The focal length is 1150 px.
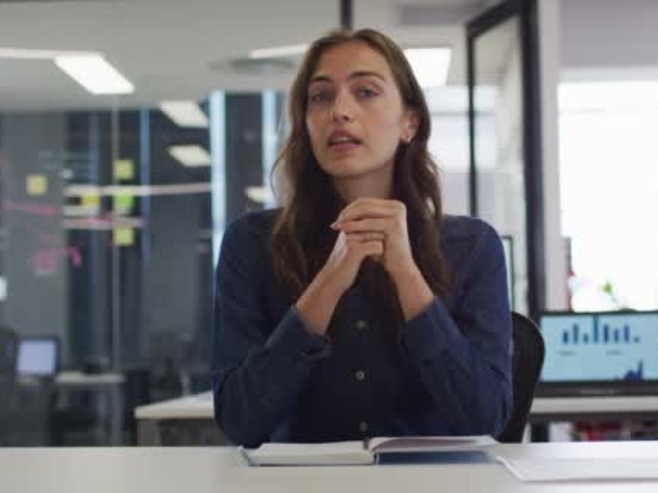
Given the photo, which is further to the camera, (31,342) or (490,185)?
(31,342)

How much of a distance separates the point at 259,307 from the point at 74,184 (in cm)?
624

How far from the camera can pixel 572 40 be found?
8121 millimetres

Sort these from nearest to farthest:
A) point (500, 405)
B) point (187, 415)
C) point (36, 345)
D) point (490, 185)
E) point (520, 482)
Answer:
point (520, 482) → point (500, 405) → point (187, 415) → point (490, 185) → point (36, 345)

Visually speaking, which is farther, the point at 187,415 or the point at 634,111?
the point at 634,111

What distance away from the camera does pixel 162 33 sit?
7.74 m

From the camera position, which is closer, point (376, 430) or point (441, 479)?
point (441, 479)

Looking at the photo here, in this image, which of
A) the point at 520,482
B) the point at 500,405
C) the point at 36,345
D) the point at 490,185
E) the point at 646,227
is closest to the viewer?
the point at 520,482

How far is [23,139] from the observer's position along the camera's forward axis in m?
8.11

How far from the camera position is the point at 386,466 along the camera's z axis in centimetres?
154

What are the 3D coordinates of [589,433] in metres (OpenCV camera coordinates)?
(0.86, 0.62, 3.76)

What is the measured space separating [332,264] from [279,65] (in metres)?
6.31

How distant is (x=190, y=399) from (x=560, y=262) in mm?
2699

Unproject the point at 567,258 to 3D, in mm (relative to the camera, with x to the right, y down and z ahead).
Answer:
(1238, 60, 5911)

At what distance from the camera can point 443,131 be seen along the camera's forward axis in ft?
32.3

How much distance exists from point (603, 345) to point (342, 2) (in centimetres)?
374

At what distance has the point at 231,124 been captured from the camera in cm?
836

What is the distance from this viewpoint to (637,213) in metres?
9.81

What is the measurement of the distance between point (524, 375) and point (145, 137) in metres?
6.20

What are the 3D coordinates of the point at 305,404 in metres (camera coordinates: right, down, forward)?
(-0.04, 0.27, 1.99)

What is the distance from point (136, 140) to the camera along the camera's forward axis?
8.13 meters

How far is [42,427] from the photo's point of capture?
8103 millimetres

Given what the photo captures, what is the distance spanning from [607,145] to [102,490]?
9.05 meters
